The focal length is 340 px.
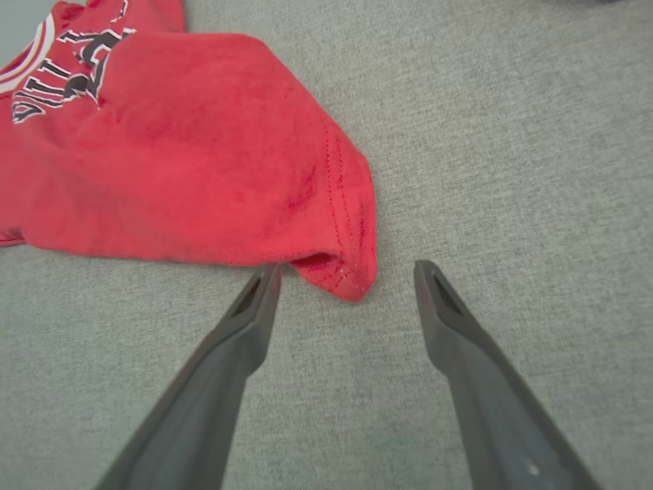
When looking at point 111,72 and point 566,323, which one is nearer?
point 566,323

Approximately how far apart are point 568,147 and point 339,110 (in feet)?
0.32

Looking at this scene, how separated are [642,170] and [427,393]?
0.11 metres

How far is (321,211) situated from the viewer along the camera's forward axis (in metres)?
0.12

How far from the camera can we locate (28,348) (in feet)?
0.60

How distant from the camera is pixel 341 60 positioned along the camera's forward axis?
0.17 metres

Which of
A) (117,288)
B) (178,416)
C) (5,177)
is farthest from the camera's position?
(5,177)

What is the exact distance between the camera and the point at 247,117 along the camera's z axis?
134 millimetres

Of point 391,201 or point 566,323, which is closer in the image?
point 566,323

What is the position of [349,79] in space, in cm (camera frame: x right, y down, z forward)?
(1.2, -8.3, 16.7)

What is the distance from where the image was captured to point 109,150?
0.16 m

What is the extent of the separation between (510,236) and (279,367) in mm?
101

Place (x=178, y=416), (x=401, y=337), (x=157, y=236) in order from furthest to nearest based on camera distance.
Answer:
(x=157, y=236) → (x=401, y=337) → (x=178, y=416)

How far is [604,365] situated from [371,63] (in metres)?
0.16

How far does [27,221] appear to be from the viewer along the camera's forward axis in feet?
0.62

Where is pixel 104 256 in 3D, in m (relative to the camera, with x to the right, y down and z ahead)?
(-0.117, 0.006, 0.177)

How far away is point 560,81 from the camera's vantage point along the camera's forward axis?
0.427 feet

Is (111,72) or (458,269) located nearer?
(458,269)

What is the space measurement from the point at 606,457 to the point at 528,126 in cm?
11.5

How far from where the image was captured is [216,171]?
0.14m

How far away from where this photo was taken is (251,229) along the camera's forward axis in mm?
128

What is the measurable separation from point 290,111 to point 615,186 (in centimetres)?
12.2

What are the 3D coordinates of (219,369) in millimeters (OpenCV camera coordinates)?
(-23, 26, 71)
